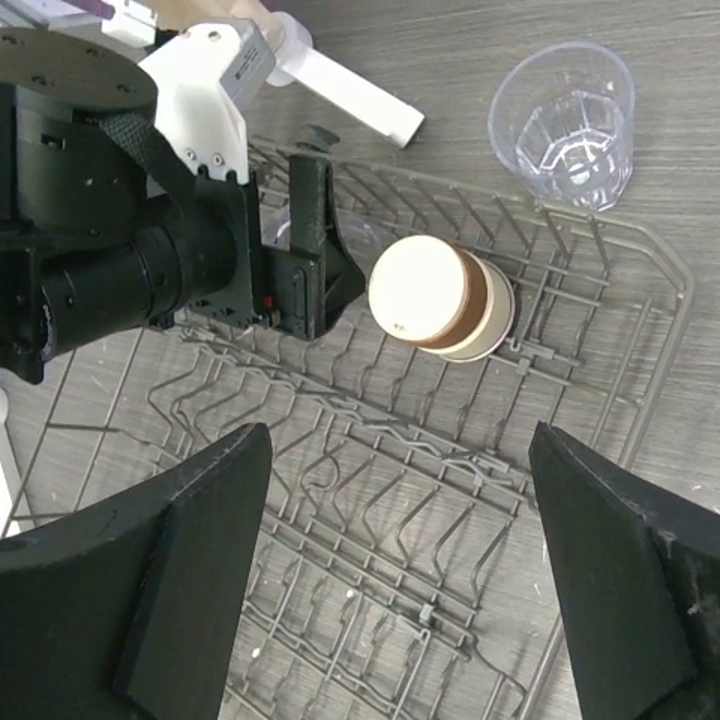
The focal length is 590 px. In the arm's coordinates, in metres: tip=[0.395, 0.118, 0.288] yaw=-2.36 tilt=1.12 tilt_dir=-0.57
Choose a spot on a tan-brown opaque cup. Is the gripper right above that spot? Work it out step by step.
Tan-brown opaque cup: pixel (440, 299)
Where the gripper would land: (571, 469)
Error right in the image ≈ -0.055 m
Error up in the image ≈ 0.097 m
Image right, in the arm's axes = (cos(yaw), sin(yaw)) = (cos(-2.36), sin(-2.36)) = (-0.710, -0.704)
Image up, in the arm's axes = (-sin(yaw), cos(yaw)) = (0.704, -0.710)
Move = error right · image right + error up · image up = -0.055 · (-0.710, -0.704) + 0.097 · (0.704, -0.710) = (0.107, -0.030) m
Target = tip + move = (0.395, 0.118) + (0.107, -0.030) = (0.502, 0.088) m
Distance to move = √(0.107² + (-0.030)²) = 0.111 m
Lined up (within 0.02 m)? 0.111 ≥ 0.02, so no
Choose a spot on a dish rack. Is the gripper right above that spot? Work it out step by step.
Dish rack: pixel (401, 600)
Where the gripper would land: (571, 469)
Error right in the image ≈ -0.128 m
Error up in the image ≈ -0.094 m
Image right, in the arm's axes = (cos(yaw), sin(yaw)) = (cos(-2.36), sin(-2.36)) = (-0.710, -0.704)
Image up, in the arm's axes = (-sin(yaw), cos(yaw)) = (0.704, -0.710)
Move = error right · image right + error up · image up = -0.128 · (-0.710, -0.704) + (-0.094) · (0.704, -0.710) = (0.025, 0.157) m
Target = tip + move = (0.395, 0.118) + (0.025, 0.157) = (0.420, 0.275) m
Distance to move = √(0.025² + 0.157²) = 0.159 m
Lined up (within 0.02 m)? 0.159 ≥ 0.02, so no
